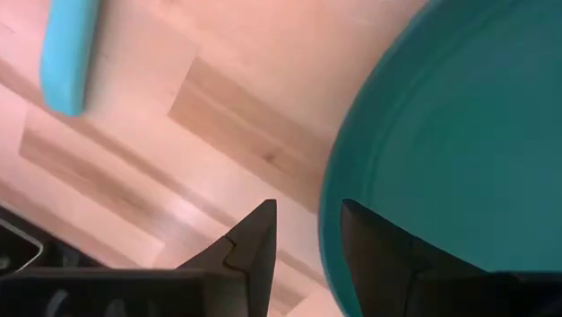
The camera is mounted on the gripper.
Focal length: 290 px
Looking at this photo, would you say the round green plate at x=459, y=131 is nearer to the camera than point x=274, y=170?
yes
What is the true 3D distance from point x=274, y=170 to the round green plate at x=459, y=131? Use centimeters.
9.0
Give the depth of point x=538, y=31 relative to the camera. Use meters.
0.111
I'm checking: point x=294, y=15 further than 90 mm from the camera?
yes
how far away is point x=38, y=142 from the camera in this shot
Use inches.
6.9
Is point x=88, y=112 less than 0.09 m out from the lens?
no
